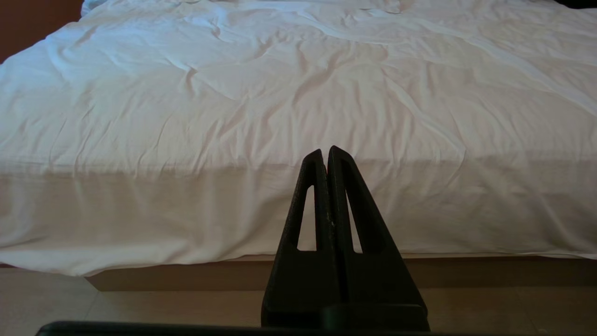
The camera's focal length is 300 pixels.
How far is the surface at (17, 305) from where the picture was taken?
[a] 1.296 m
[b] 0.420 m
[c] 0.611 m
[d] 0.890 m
d
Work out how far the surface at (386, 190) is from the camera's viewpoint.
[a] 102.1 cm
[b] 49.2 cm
b
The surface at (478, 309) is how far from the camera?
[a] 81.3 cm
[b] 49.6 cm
a
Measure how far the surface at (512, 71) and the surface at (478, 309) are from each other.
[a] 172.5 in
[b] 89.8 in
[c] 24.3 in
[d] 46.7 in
c
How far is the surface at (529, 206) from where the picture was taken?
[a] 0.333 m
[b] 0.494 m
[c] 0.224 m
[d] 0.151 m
b
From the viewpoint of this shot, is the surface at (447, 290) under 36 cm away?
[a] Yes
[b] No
b
